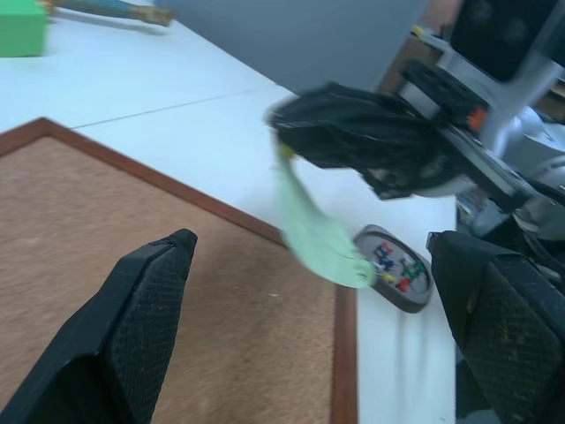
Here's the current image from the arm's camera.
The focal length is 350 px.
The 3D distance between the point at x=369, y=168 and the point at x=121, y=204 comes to 18 centimeters.
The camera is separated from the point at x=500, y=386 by 7 centimeters.
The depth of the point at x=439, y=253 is 10 centimeters.
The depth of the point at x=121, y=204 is 25 centimeters.
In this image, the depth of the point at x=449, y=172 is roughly 17 centimeters.
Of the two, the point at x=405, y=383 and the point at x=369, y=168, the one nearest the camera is the point at x=369, y=168.
